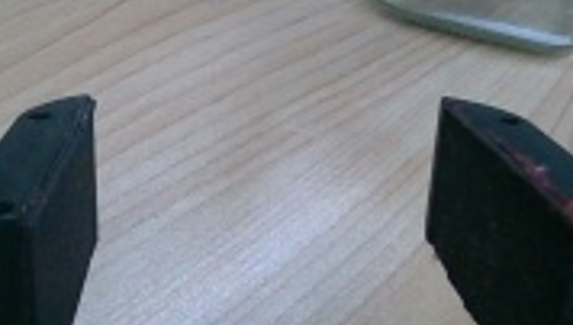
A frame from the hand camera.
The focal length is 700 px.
Input: What is the distance between the camera and the surface at (249, 107) in centimetres? A rough figure will do. Answer in a sentence.
Output: Its depth is about 19 centimeters.
Input: If you stretched a string from the surface at (249, 107) straight to the surface at (445, 249), how long would it be in centimetres? A rough figure will do. Tell me briefly.
Output: 9 centimeters or so.
Input: Distance between the surface at (416, 265) and the surface at (43, 146) please
(Unit: centimetres) A rough figure will do. Tell me briefly.
Output: roughly 10 centimeters
Input: If I'm looking through this camera, how far away is the surface at (265, 220) in centimetres? A rough figure will do. Tell me briefly.
Output: About 16 centimeters.
